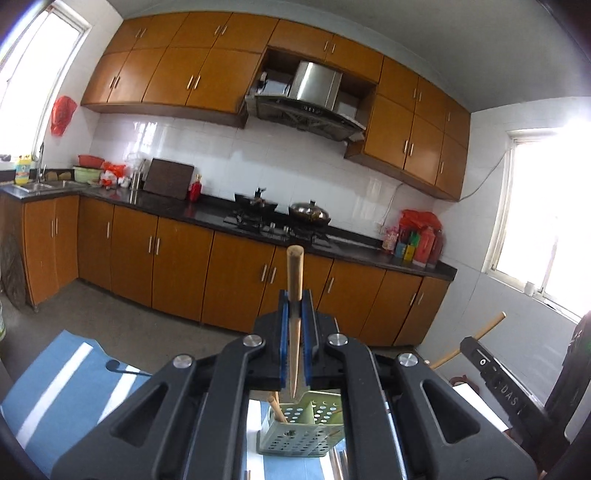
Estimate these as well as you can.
distance from the green perforated utensil holder located at [299, 436] to the point at [171, 96] is roughly 1.86 meters
Of the green perforated utensil holder located at [299, 436] and the point at [272, 236], nearest the camera position is the green perforated utensil holder located at [299, 436].
Of the point at [417, 188] and the point at [197, 330], the camera is closer to the point at [197, 330].
